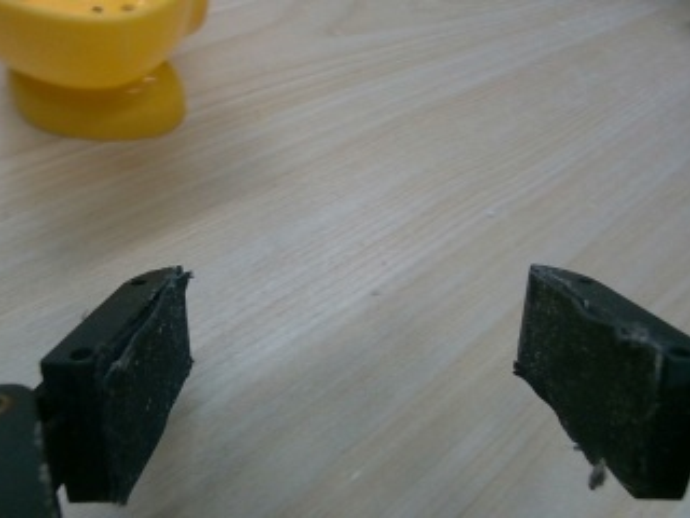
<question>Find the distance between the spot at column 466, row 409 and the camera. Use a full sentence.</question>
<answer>In this image, the depth of the spot at column 466, row 409 is roughly 13.0 centimeters.</answer>
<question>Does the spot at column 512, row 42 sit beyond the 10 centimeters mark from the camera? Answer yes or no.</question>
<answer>Yes.</answer>
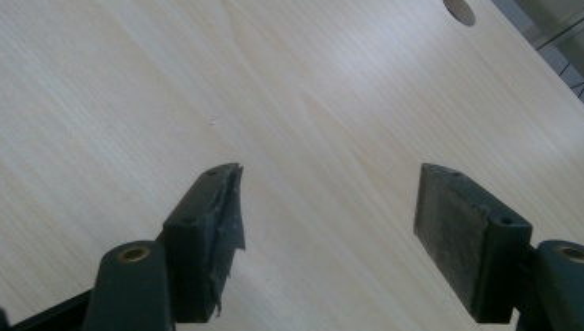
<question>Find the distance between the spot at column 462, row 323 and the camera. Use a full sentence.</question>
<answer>In this image, the depth of the spot at column 462, row 323 is roughly 20.9 centimeters.</answer>
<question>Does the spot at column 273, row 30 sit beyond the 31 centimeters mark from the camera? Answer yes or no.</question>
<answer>No.</answer>
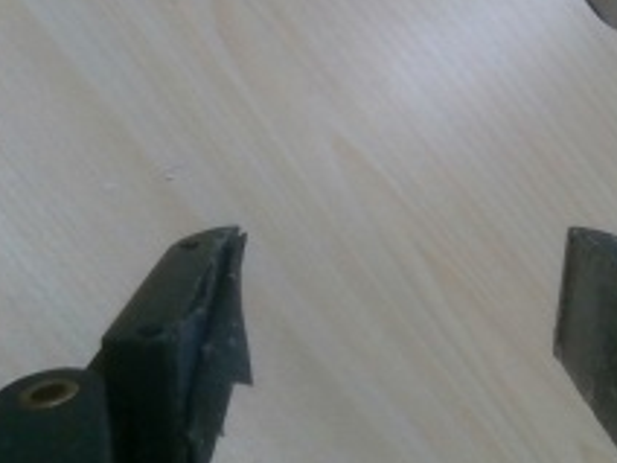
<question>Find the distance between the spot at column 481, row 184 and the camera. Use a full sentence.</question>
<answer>In this image, the depth of the spot at column 481, row 184 is roughly 26.1 centimeters.</answer>
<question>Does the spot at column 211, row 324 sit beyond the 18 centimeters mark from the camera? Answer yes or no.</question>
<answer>No.</answer>
